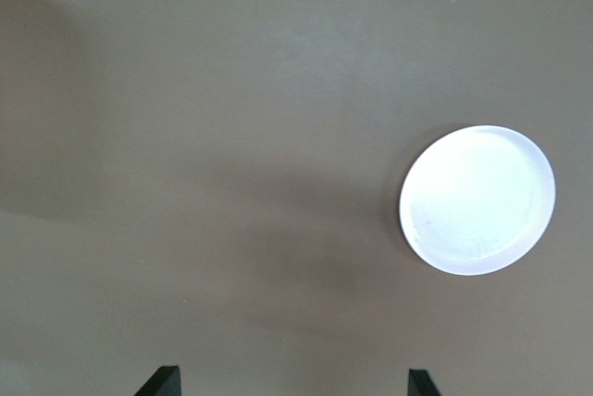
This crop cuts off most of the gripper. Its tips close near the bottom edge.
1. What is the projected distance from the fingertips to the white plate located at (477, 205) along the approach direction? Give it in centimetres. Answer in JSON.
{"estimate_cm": 32.7}
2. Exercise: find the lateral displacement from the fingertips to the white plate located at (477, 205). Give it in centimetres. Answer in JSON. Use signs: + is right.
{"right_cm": 20.7}
